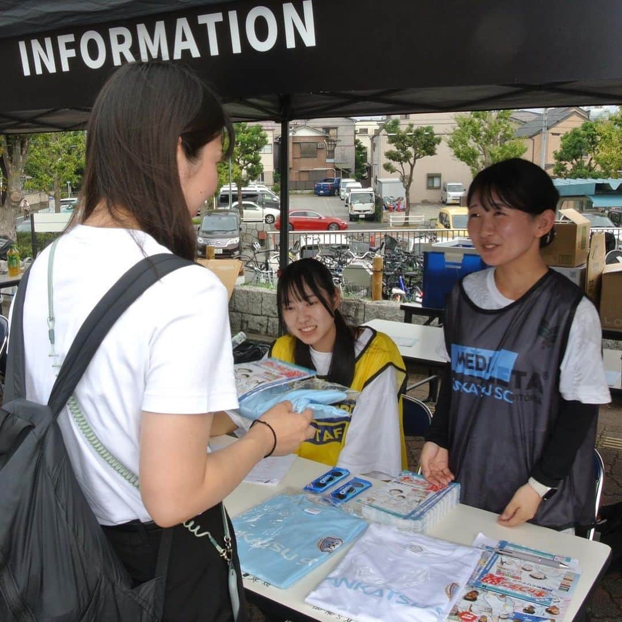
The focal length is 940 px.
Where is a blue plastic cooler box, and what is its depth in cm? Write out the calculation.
Position in the image: (444, 275)
Edges: (424, 293), (478, 255)
Size in pixels = sqrt((478 - 424)^2 + (293 - 255)^2) = 66 px
Actual size ≈ 26.6 cm
Depth = focal length * actual size / size in pixels = 940 * 26.6 / 66 = 378.8 cm
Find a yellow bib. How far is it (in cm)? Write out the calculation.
Position in the image: (362, 378)
Edges: (312, 459), (386, 334)
Size in pixels = sqrt((386 - 312)^2 + (459 - 334)^2) = 145 px
Actual size ≈ 36.3 cm
Depth = focal length * actual size / size in pixels = 940 * 36.3 / 145 = 235.3 cm
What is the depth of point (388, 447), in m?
2.312
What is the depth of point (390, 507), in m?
1.942
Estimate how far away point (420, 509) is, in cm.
193.4
